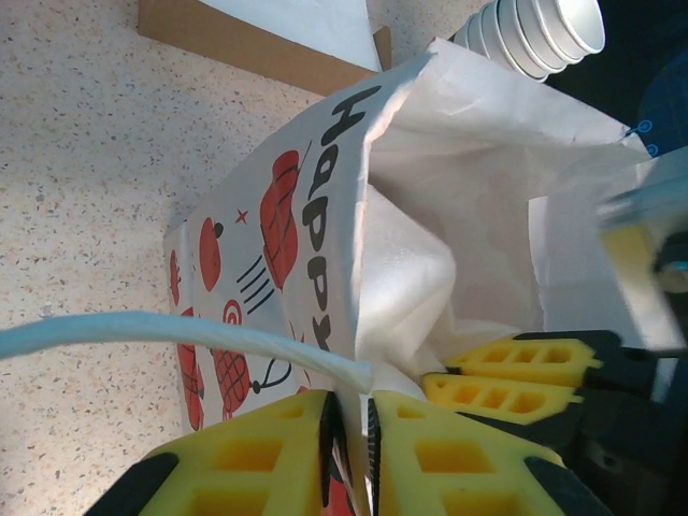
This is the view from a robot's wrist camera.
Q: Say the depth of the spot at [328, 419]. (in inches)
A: Somewhere near 3.1in.
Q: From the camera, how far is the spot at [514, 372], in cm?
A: The camera is 14.9cm from the spot at [514, 372].
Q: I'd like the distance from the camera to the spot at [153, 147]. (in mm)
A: The camera is 306mm from the spot at [153, 147].
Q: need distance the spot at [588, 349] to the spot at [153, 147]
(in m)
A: ~0.299m
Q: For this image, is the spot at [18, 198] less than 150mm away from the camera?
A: No
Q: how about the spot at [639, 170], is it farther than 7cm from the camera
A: Yes
